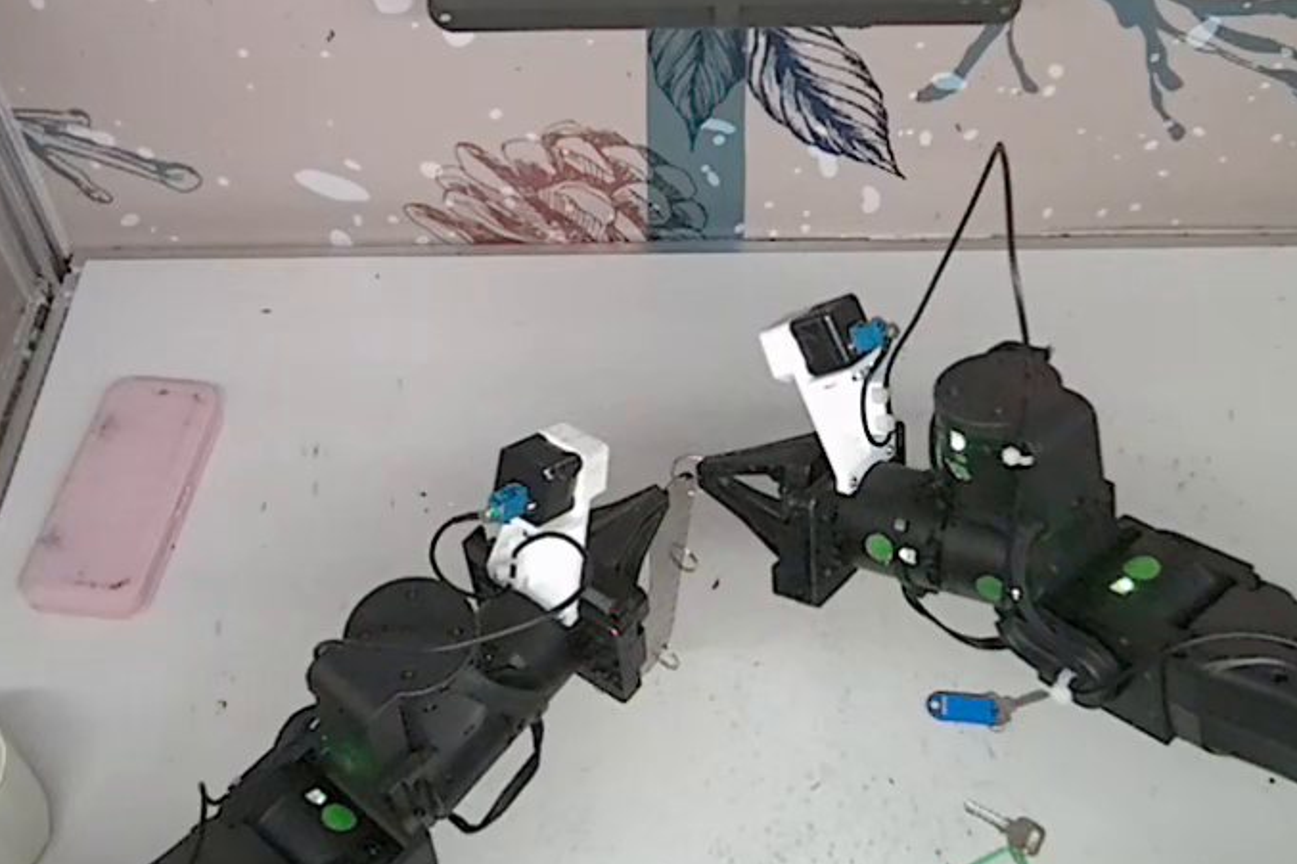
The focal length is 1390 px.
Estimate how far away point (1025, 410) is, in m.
0.608
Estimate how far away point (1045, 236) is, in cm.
129.6
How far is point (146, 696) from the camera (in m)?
0.975
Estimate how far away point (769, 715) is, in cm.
95.8
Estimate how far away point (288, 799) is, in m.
0.613
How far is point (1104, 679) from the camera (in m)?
0.592
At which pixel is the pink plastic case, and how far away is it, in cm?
(106, 545), 103.0 cm
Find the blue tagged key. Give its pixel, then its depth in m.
(985, 711), 0.952 m
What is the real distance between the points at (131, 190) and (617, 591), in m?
0.785
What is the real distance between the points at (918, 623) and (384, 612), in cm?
28.4
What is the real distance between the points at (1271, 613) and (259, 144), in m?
0.927
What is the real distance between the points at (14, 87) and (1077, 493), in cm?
95.4
